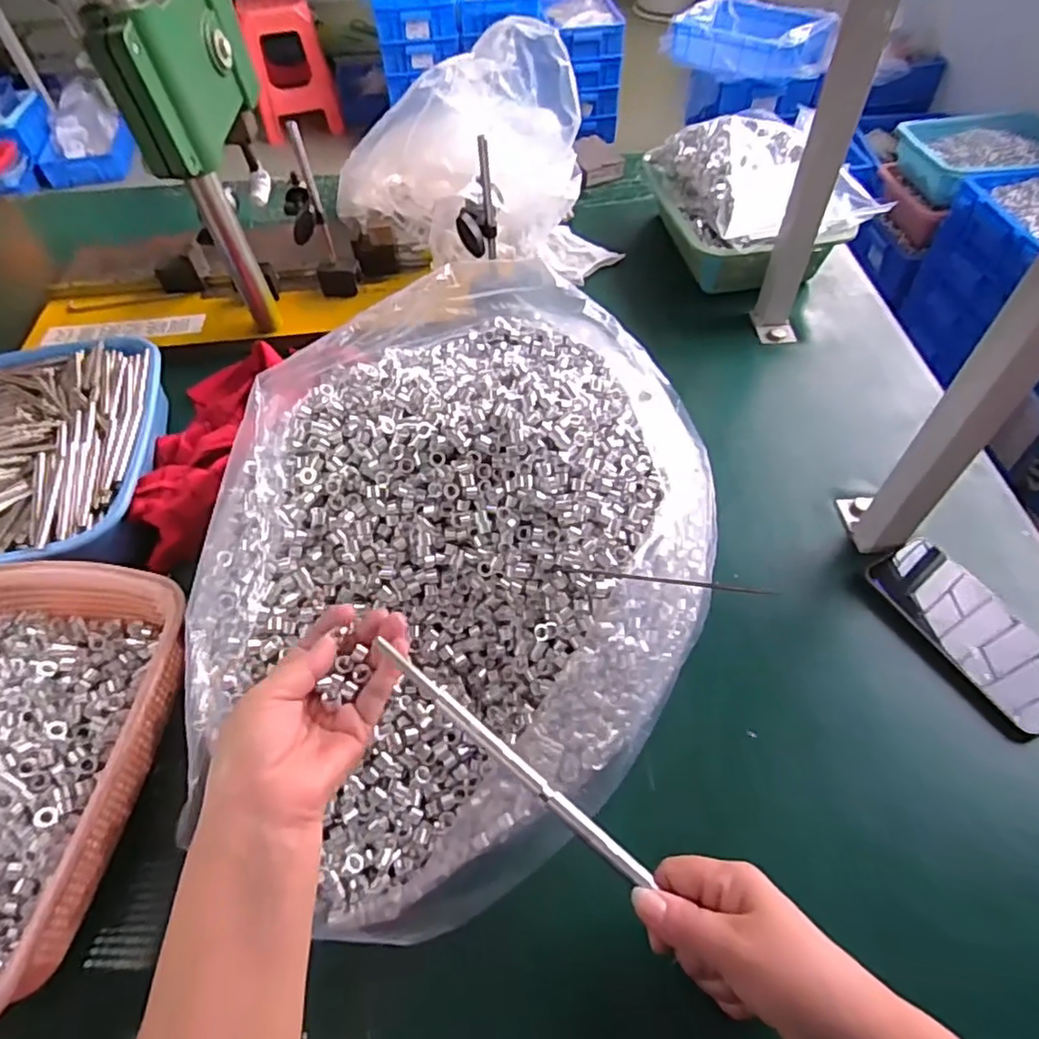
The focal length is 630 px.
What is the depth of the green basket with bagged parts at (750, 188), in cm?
78.8
